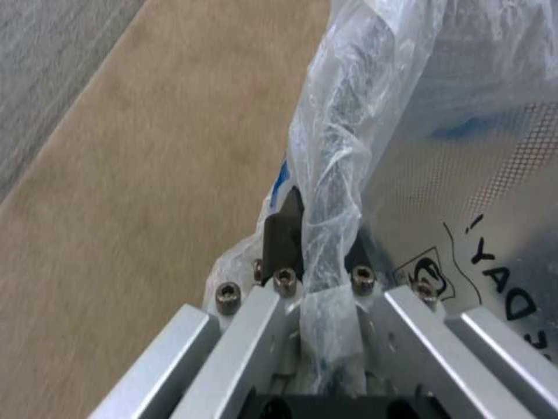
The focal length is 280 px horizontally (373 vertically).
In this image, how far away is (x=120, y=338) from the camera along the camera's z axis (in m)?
0.358

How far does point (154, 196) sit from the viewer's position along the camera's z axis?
430 mm

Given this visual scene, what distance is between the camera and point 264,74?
54.8 cm

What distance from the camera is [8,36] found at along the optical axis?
0.492 metres

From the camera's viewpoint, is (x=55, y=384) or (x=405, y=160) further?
(x=55, y=384)

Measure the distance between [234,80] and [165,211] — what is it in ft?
0.751

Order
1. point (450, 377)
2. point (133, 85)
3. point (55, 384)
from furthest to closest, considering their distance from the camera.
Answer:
point (133, 85)
point (55, 384)
point (450, 377)

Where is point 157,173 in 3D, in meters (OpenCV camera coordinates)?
(-0.194, -0.045, 0.443)

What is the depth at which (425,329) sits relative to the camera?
0.074 meters

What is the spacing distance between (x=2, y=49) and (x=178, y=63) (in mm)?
291

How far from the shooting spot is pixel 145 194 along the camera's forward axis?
1.405ft

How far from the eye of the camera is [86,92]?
1.554 feet

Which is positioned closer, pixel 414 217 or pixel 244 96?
pixel 414 217

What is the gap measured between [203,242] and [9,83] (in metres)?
0.388

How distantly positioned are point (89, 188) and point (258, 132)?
27.0 cm

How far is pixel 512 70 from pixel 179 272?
382 mm

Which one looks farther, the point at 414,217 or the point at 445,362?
the point at 414,217

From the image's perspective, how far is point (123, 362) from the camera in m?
0.351

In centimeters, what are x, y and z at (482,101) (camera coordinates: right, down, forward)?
(12.6, -5.1, 17.7)

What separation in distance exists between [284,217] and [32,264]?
418 millimetres

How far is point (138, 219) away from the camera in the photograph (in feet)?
1.357

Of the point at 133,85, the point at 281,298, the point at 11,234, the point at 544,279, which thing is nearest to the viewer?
the point at 281,298

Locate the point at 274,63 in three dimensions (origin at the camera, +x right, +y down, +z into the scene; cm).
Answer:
(-1.4, -21.9, 56.1)
